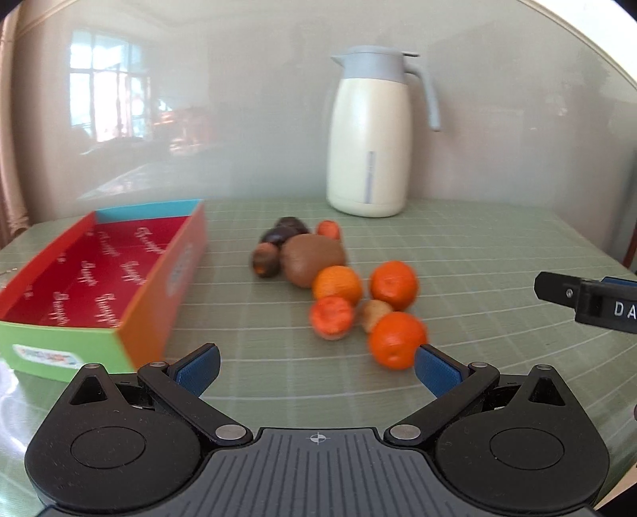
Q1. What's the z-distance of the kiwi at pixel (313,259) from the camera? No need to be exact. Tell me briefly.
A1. Depth: 10 inches.

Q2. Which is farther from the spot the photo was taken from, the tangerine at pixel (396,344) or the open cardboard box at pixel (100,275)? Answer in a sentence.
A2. The open cardboard box is more distant.

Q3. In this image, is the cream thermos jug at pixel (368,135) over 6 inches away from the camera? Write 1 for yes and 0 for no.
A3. 1

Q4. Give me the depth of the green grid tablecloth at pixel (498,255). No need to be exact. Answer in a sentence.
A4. The green grid tablecloth at pixel (498,255) sits about 14 inches away.

